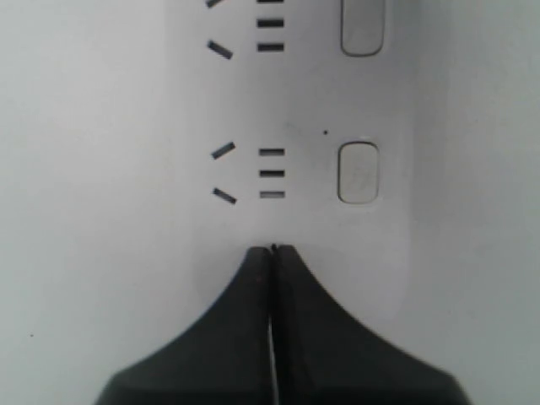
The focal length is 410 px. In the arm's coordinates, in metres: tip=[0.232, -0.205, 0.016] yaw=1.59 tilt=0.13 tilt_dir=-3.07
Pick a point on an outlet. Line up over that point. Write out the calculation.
Outlet: pixel (254, 173)
Going straight down, the gripper lands at: (273, 249)
Offset right in the picture ≈ -0.006 m
Offset up in the picture ≈ 0.032 m
Picture right, in the arm's axes = (cos(yaw), sin(yaw)) = (cos(1.59), sin(1.59)) = (-0.019, 1.000)
Picture up, in the arm's axes = (-sin(yaw), cos(yaw)) = (-1.000, -0.019)
Move = offset right × picture right + offset up × picture up = -0.006 × (-0.019, 1.000) + 0.032 × (-1.000, -0.019) = (-0.032, -0.007) m
New position = tip + move = (0.232, -0.205) + (-0.032, -0.007) = (0.200, -0.212) m
Distance to move = √((-0.032)² + (-0.007)²) = 0.033 m
Lined up already (within 0.02 m)? 0.033 ≥ 0.02, so no
